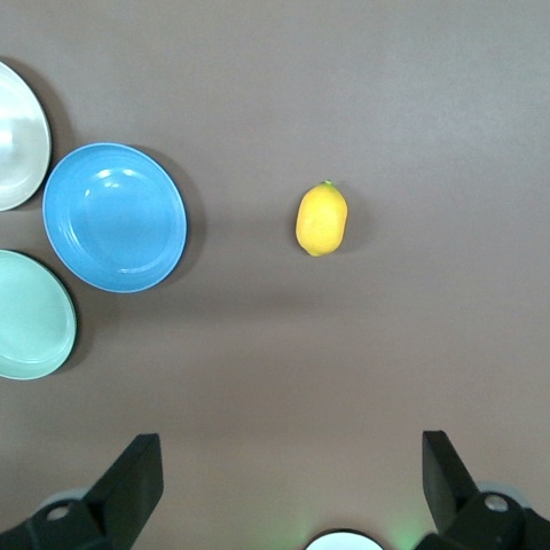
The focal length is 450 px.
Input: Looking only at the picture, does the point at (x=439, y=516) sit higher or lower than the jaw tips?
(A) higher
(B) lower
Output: B
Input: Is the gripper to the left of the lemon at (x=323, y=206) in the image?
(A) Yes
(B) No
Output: A
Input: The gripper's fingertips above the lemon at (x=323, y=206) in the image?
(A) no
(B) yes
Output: A
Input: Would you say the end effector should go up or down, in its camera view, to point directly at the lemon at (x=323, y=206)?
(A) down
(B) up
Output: B
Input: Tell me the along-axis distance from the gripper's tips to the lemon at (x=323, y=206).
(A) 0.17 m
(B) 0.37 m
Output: B
